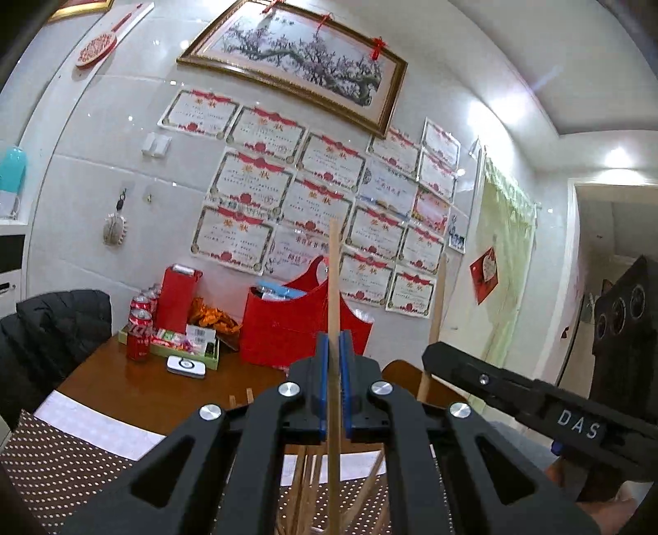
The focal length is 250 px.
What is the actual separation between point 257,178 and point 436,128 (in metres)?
0.97

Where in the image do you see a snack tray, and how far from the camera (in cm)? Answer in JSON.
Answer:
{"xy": [173, 350], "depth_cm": 53.5}

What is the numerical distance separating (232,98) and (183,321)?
81.2cm

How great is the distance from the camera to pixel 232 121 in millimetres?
755

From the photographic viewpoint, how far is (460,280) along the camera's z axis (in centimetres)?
128.8

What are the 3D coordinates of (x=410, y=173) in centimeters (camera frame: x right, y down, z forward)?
(37.0, -47.3, 106.7)

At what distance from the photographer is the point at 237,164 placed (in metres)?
0.79

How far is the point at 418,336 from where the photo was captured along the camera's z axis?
121.2 centimetres

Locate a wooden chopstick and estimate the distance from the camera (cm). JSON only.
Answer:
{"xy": [333, 280], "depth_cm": 14.8}

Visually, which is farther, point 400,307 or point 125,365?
point 400,307

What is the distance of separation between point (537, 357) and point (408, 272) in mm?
1477

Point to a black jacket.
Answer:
(54, 329)

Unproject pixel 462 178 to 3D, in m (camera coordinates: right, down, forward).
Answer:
(0.741, -0.540, 1.210)

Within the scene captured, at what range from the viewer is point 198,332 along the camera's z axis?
667mm

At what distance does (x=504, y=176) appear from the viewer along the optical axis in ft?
4.46

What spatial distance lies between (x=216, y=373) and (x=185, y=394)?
5.74 inches

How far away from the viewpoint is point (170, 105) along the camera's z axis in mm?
646

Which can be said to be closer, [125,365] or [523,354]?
[125,365]

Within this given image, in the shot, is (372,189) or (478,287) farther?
(478,287)

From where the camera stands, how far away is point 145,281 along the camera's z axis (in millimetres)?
717
